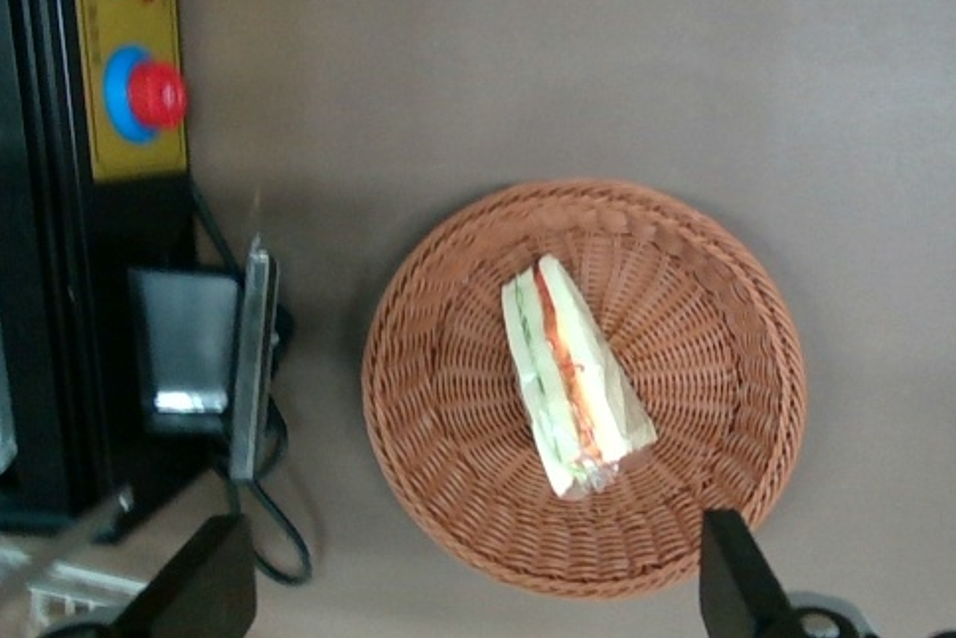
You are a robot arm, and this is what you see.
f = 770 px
With the gripper opened to 0.59m, will the round wicker basket seen at [459, 469] fit between the fingers? Format: JSON
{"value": true}

What's the depth of the round wicker basket seen at [459, 469] in this frame in m? Format: JSON
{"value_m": 0.560}

